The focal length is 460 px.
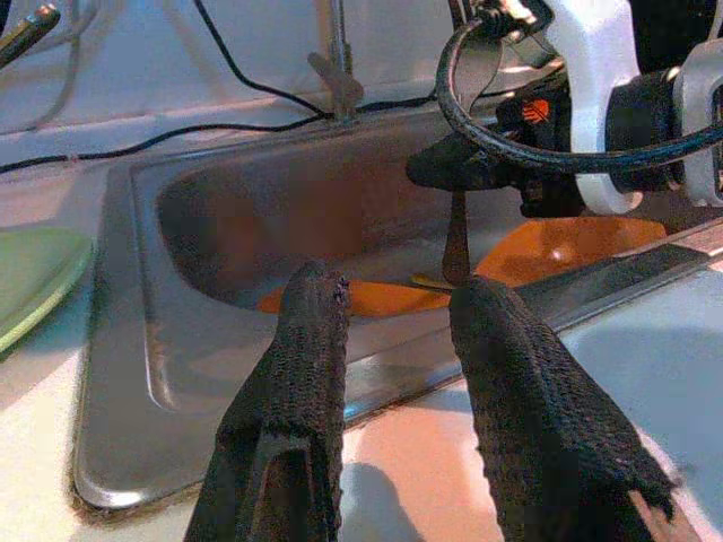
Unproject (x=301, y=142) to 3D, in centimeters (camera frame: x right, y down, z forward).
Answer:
(-6.9, -13.9, 48.5)

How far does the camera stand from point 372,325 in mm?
166

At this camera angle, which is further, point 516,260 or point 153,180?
point 516,260

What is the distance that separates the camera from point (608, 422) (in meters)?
0.061

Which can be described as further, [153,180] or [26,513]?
[153,180]

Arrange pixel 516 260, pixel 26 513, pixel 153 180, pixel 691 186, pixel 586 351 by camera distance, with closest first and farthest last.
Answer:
1. pixel 26 513
2. pixel 586 351
3. pixel 691 186
4. pixel 153 180
5. pixel 516 260

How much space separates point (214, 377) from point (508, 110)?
163mm

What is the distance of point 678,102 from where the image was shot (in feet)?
0.526

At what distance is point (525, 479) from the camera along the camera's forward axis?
0.208ft

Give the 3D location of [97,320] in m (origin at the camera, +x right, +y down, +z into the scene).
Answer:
(-0.108, 0.019, 0.184)

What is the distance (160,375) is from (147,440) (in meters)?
0.030

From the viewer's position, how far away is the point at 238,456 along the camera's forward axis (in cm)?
6.2

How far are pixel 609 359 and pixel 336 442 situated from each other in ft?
0.370

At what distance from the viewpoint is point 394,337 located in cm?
15.8

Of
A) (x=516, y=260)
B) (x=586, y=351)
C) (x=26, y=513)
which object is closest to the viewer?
(x=26, y=513)

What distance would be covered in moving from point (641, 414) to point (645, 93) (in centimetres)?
11.6

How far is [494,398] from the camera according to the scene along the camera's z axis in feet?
0.245

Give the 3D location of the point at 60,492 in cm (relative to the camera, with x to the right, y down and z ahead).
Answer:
(-7.9, 5.6, 11.8)

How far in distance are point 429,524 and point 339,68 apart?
462mm

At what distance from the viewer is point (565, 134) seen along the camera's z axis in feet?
0.614

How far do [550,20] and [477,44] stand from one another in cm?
2.8

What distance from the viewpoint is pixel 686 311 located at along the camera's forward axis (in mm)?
161
